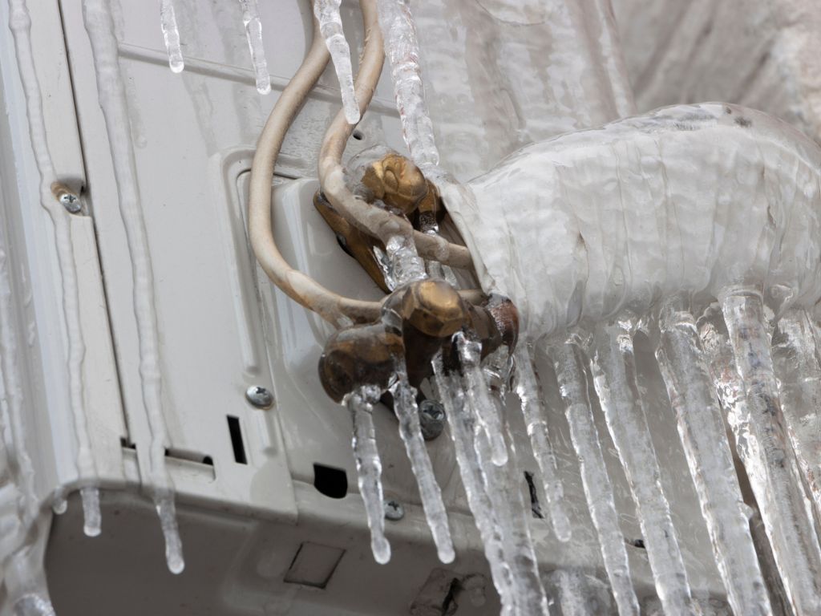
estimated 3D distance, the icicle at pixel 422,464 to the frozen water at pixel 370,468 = 2.2 cm
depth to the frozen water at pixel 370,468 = 107.0 cm
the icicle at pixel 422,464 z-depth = 106.3 cm
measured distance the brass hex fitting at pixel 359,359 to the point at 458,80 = 27.7 cm
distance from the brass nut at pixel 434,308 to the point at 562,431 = 13.4 cm
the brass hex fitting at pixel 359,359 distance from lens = 107.9 cm
